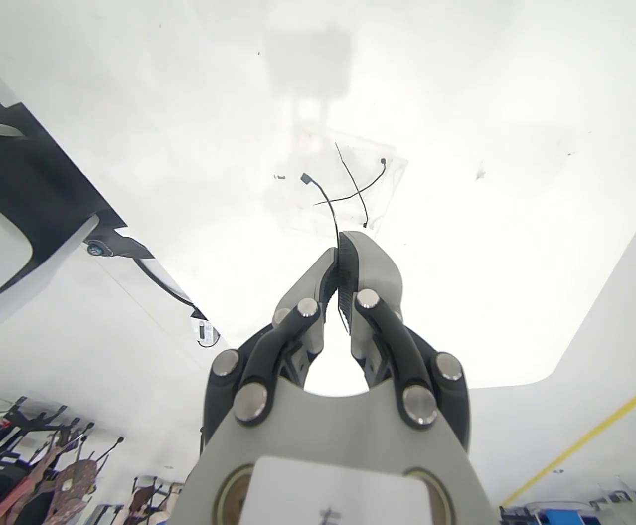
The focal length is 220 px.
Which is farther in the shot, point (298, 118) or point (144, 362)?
point (144, 362)

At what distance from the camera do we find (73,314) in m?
1.47

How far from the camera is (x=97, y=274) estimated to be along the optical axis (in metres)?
1.29

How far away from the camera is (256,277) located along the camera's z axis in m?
0.31

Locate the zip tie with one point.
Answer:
(326, 198)

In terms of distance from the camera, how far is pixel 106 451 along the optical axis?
281.4cm

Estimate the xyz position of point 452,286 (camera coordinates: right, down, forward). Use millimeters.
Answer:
(162, 58, 308)

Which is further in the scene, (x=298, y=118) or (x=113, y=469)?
(x=113, y=469)

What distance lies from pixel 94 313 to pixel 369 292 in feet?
7.10

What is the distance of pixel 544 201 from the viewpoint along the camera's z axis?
0.24m

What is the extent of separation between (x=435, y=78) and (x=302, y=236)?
0.653ft

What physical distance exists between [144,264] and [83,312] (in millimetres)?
718

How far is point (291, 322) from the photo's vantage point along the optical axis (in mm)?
78

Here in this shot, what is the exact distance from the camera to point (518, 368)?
1.341 ft

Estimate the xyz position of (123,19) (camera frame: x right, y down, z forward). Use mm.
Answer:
(-164, -174, 168)

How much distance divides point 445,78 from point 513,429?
314.2 cm

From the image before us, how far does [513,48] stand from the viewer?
0.17 meters

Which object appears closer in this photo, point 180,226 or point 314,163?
point 314,163
